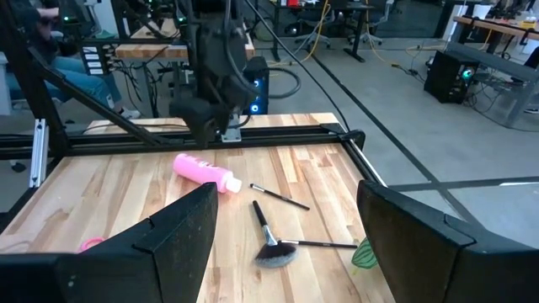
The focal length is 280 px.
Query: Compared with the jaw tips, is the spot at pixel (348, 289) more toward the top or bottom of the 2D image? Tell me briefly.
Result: The spot at pixel (348, 289) is nearer the bottom of the 2D image than the jaw tips.
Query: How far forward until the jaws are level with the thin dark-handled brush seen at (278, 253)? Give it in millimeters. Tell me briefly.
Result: About 272mm, forward only.
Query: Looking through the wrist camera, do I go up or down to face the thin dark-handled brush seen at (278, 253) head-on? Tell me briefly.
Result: Down, in the camera frame.
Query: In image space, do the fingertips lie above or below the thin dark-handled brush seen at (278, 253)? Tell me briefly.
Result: The fingertips appear above the thin dark-handled brush seen at (278, 253) in the frame.
